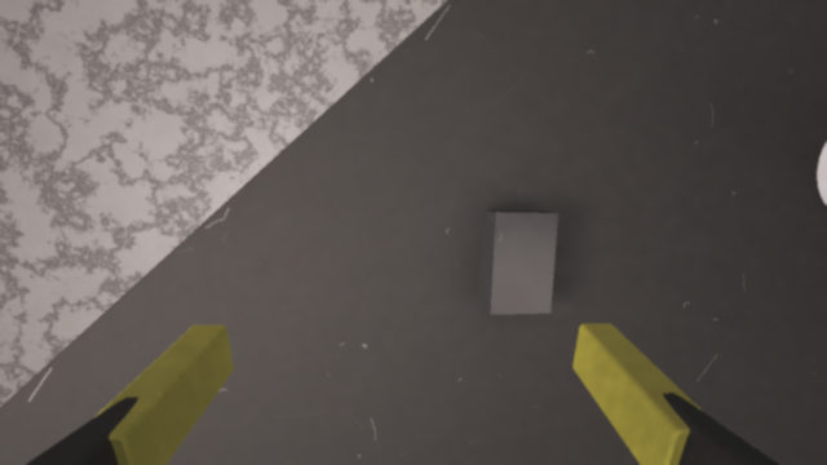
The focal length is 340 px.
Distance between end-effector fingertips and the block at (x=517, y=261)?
It measures 151 mm.
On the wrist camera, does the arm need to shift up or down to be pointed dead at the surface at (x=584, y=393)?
Down, in the camera frame.
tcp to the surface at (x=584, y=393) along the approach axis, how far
Close to 140 mm.
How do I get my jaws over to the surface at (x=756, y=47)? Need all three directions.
That's 276 mm right, 126 mm up and 202 mm forward.
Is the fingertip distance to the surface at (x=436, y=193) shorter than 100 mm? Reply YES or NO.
NO
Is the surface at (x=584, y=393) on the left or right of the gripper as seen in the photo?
Pretty sure it's right.
